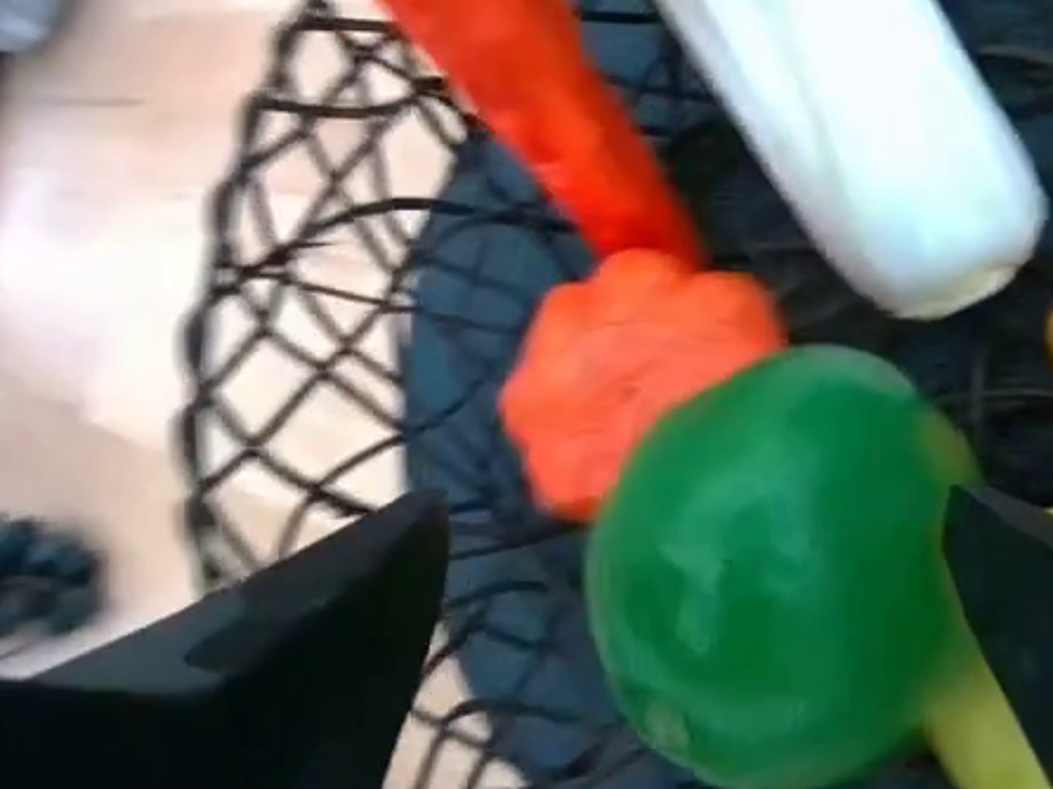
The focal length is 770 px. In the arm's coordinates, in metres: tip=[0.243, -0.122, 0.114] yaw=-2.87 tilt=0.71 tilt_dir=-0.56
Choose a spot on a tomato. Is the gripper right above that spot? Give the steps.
Tomato: pixel (619, 367)
Where the gripper would land: (716, 512)
Error right in the image ≈ -0.043 m
Error up in the image ≈ 0.033 m
Image right, in the arm's axes = (cos(yaw), sin(yaw)) = (cos(-2.87), sin(-2.87)) = (-0.963, -0.268)
Image up, in the arm's axes = (-sin(yaw), cos(yaw)) = (0.268, -0.963)
Move = error right × image right + error up × image up = -0.043 × (-0.963, -0.268) + 0.033 × (0.268, -0.963) = (0.050, -0.020) m
Goal = tip + move = (0.243, -0.122) + (0.050, -0.020) = (0.293, -0.142) m
Distance to move = √(0.050² + (-0.020)²) = 0.054 m
Lined up (within 0.02 m)? 0.054 ≥ 0.02, so no
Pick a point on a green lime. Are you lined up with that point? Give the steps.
Green lime: pixel (773, 556)
Where the gripper would land: (716, 512)
Error right in the image ≈ 0.009 m
Error up in the image ≈ -0.007 m
Image right, in the arm's axes = (cos(yaw), sin(yaw)) = (cos(-2.87), sin(-2.87)) = (-0.963, -0.268)
Image up, in the arm's axes = (-sin(yaw), cos(yaw)) = (0.268, -0.963)
Move = error right × image right + error up × image up = 0.009 × (-0.963, -0.268) + (-0.007) × (0.268, -0.963) = (-0.011, 0.004) m
Goal = tip + move = (0.243, -0.122) + (-0.011, 0.004) = (0.232, -0.118) m
Distance to move = √((-0.011)² + 0.004²) = 0.012 m
Lined up (within 0.02 m)? 0.012 < 0.02, so yes
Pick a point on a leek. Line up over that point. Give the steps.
Leek: pixel (844, 98)
Where the gripper would land: (716, 512)
Error right in the image ≈ 0.014 m
Error up in the image ≈ 0.080 m
Image right, in the arm's axes = (cos(yaw), sin(yaw)) = (cos(-2.87), sin(-2.87)) = (-0.963, -0.268)
Image up, in the arm's axes = (-sin(yaw), cos(yaw)) = (0.268, -0.963)
Move = error right × image right + error up × image up = 0.014 × (-0.963, -0.268) + 0.080 × (0.268, -0.963) = (0.008, -0.081) m
Goal = tip + move = (0.243, -0.122) + (0.008, -0.081) = (0.251, -0.203) m
Distance to move = √(0.008² + (-0.081)²) = 0.081 m
Lined up already (within 0.02 m)? 0.081 ≥ 0.02, so no
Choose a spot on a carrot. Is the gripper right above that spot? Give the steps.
Carrot: pixel (537, 83)
Where the gripper would land: (716, 512)
Error right in the image ≈ -0.056 m
Error up in the image ≈ 0.099 m
Image right, in the arm's axes = (cos(yaw), sin(yaw)) = (cos(-2.87), sin(-2.87)) = (-0.963, -0.268)
Image up, in the arm's axes = (-sin(yaw), cos(yaw)) = (0.268, -0.963)
Move = error right × image right + error up × image up = -0.056 × (-0.963, -0.268) + 0.099 × (0.268, -0.963) = (0.080, -0.080) m
Goal = tip + move = (0.243, -0.122) + (0.080, -0.080) = (0.323, -0.202) m
Distance to move = √(0.080² + (-0.080)²) = 0.113 m
Lined up (within 0.02 m)? 0.113 ≥ 0.02, so no
